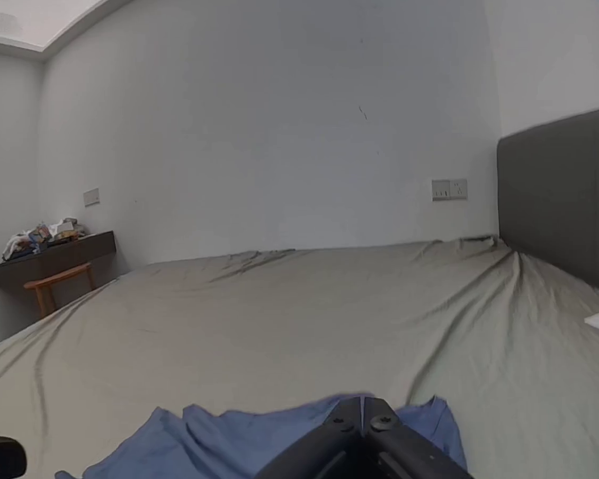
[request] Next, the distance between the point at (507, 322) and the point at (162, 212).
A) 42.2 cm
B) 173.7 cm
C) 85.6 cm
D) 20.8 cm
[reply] B
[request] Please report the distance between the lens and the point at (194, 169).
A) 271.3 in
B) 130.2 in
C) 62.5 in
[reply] C
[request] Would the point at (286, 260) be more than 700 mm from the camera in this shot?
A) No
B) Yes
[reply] B
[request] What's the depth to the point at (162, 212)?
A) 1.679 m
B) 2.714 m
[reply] A
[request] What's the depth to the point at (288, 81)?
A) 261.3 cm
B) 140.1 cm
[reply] B
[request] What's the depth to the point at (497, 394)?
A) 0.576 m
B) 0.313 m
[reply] B
